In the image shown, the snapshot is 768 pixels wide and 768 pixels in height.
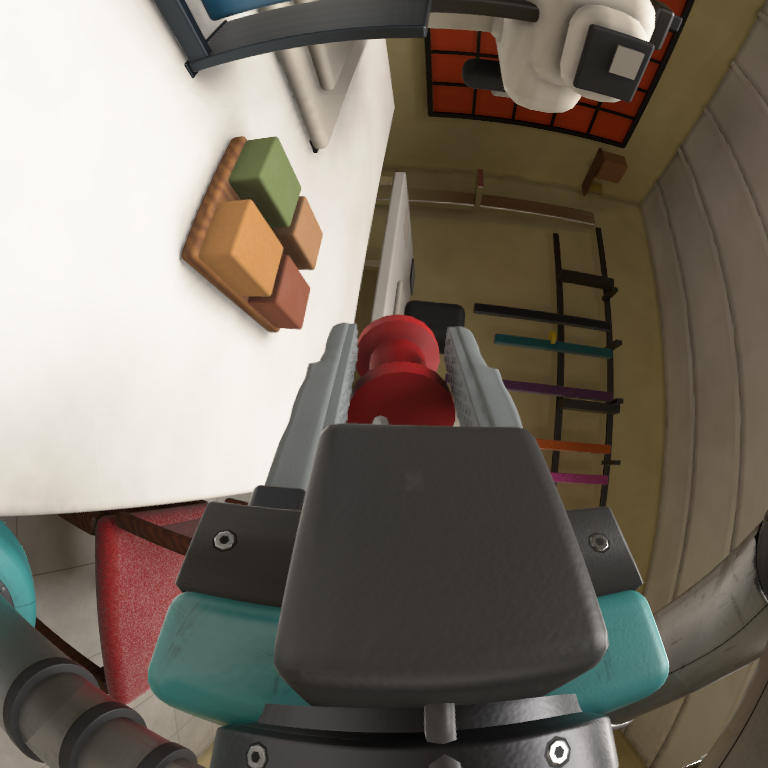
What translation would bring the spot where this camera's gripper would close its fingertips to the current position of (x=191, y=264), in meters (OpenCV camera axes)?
(-0.188, -0.092, 0.135)

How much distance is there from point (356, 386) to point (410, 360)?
3.1cm

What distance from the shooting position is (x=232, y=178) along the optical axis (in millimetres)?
309

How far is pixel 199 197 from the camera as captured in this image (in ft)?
0.982

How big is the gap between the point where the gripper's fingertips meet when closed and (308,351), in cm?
53.6

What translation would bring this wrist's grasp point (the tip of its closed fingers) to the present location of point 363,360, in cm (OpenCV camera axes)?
(-1.8, 0.7, 2.0)

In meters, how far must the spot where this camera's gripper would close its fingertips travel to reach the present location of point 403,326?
0.014

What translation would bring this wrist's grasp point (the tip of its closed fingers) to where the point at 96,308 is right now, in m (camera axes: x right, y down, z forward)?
(-0.215, -0.035, 0.039)

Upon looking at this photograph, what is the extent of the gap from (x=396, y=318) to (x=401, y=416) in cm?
5.6

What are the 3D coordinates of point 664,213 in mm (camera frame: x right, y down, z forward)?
(2361, -1435, 2256)

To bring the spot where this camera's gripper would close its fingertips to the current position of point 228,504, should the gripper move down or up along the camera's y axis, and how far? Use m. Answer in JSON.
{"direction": "down", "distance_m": 0.042}

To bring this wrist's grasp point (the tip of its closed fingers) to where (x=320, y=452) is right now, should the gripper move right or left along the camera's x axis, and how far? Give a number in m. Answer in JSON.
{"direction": "left", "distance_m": 0.016}

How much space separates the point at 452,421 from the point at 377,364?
4.3 cm

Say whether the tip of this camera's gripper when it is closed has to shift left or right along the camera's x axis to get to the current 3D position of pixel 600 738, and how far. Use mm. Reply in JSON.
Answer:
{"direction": "right", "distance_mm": 18}

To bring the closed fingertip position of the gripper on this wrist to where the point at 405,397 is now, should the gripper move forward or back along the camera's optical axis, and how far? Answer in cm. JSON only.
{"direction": "back", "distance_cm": 2.6}

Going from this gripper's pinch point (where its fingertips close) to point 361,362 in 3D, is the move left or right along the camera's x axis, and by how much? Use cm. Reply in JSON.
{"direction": "left", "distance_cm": 1.9}

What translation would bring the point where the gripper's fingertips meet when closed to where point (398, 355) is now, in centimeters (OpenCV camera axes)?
(-0.1, 0.7, -0.3)

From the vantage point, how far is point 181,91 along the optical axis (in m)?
0.224

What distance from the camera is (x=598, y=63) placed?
0.826 ft

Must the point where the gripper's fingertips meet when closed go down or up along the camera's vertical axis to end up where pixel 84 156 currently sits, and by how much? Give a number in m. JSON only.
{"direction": "up", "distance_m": 0.135}
